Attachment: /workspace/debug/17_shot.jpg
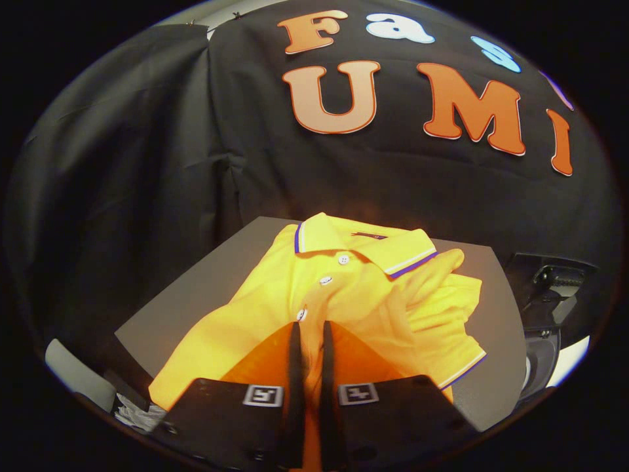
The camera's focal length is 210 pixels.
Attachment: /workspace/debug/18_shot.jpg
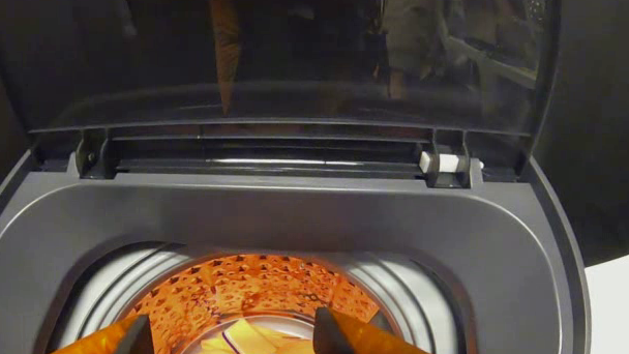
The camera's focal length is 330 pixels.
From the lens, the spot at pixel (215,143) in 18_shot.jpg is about 20.8 cm away.
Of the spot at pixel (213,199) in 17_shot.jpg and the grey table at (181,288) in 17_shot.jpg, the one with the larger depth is the spot at pixel (213,199) in 17_shot.jpg.
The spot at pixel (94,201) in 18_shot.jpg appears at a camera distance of 18.3 cm.
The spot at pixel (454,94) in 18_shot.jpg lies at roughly 21.0 cm from the camera.
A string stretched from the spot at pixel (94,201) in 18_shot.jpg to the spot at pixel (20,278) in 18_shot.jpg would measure 8.4 cm.
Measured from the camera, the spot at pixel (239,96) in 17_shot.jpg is 56.6 cm away.
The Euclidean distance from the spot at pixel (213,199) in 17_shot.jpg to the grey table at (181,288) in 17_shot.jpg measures 48.6 cm.
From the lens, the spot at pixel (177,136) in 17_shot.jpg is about 47.2 cm away.
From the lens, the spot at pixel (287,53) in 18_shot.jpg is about 19.0 cm away.
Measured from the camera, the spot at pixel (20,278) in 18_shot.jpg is 14.4 cm away.
